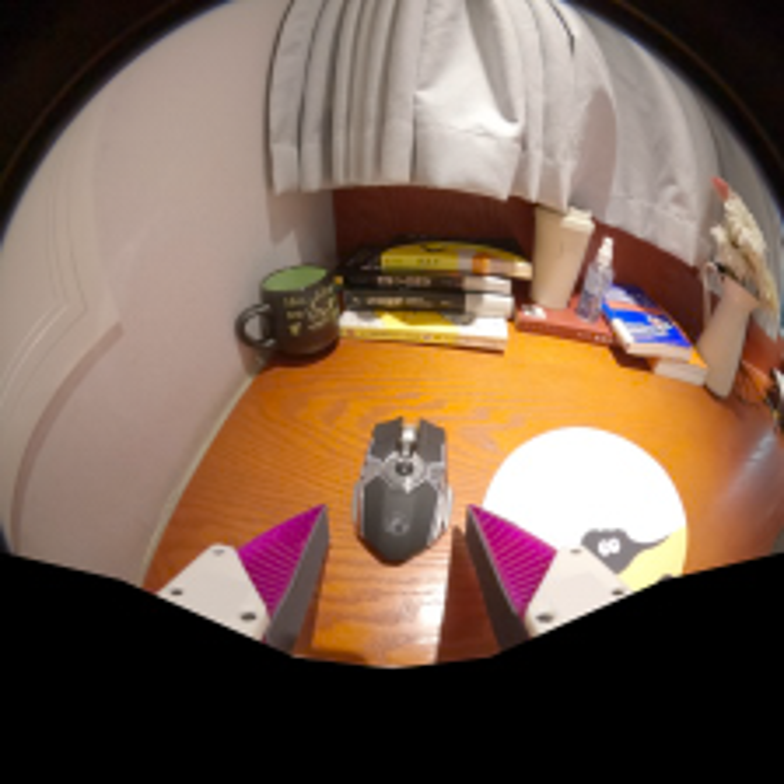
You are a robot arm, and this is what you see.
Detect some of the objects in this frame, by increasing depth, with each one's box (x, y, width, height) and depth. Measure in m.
black computer mouse: [354, 416, 98, 148], 0.197 m
round white mouse pad: [483, 427, 203, 161], 0.219 m
black mug: [234, 266, 106, 91], 0.306 m
white cup: [532, 206, 63, 102], 0.334 m
clear spray bottle: [578, 238, 34, 84], 0.373 m
book: [340, 312, 168, 42], 0.376 m
book: [343, 242, 189, 38], 0.387 m
book: [343, 287, 171, 31], 0.396 m
book: [336, 266, 175, 28], 0.397 m
book: [514, 294, 102, 52], 0.398 m

